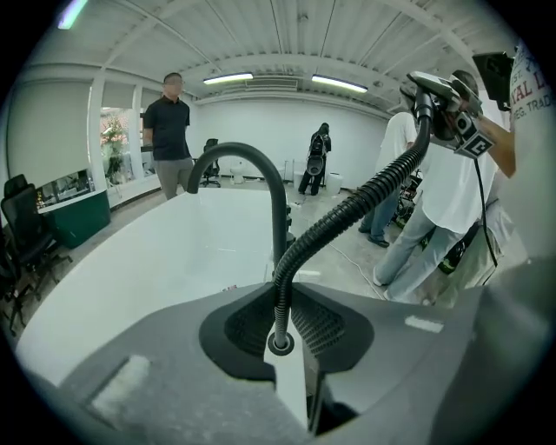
Operator: Roughly how far is the surface at (195,267) from the surface at (234,241) in the actual scene? Give it in m.
Robot: ~0.360m
Operator: So how far away from us is the surface at (195,267) in this picture? Give it in m.
Robot: ~0.804m
Operator: Tell me how far into the scene the surface at (299,205) sits, measured from the camera. Give it in m.
Robot: ~2.332m
Operator: quick q: the surface at (241,191) farther from cam than the surface at (168,273)? (yes/no)
Robot: yes
Operator: Which of the surface at (181,242) or the surface at (293,98) is the shorter distance from the camera?
Robot: the surface at (181,242)
Operator: Under 0.5m from the camera, the surface at (234,241)? (yes/no)
Robot: no
Operator: Please give distance of the surface at (293,98) from the surface at (241,191). Give it in m.
Robot: ~3.745m
